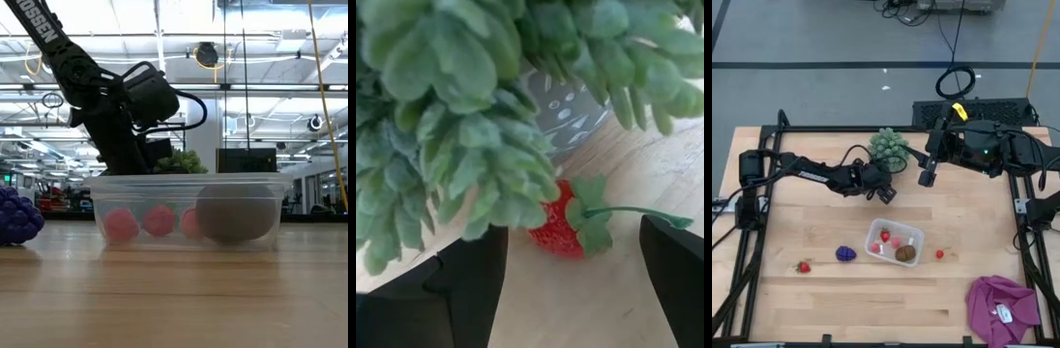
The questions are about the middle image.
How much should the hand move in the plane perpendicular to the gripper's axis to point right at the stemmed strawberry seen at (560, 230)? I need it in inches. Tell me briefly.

Shift 0.2 inches to the left and 0.0 inches up.

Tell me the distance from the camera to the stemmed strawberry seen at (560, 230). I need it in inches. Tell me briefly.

Close to 4.3 inches.

